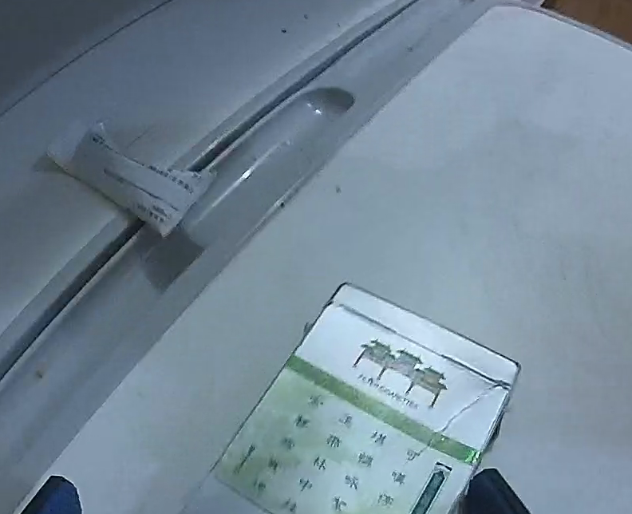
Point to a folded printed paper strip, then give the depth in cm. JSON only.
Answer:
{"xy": [127, 176], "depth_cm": 19.2}

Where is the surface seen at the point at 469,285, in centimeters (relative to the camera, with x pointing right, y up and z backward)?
(4.7, -0.8, -14.6)

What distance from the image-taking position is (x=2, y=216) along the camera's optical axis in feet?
0.615

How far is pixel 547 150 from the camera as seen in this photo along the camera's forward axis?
0.609 ft

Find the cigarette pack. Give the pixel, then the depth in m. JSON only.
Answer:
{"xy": [330, 504], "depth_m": 0.100}

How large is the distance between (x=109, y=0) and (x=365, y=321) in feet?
1.036

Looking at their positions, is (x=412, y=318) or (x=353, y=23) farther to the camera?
(x=353, y=23)

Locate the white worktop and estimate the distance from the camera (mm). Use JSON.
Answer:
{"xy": [546, 184], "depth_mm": 173}

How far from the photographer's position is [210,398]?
128mm

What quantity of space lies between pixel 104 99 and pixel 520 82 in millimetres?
212

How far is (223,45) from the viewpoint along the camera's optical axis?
260 millimetres

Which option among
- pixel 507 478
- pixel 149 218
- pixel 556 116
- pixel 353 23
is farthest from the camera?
pixel 353 23

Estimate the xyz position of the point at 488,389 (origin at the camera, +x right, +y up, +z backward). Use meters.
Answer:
(0.044, -0.032, -0.114)

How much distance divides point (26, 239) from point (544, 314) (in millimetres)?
192

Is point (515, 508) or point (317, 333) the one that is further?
point (317, 333)

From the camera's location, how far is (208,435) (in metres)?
0.121

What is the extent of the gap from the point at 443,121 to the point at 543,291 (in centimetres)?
8.9

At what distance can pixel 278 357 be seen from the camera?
0.443 feet

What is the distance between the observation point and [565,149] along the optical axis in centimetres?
18.6

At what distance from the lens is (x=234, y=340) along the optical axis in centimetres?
13.9
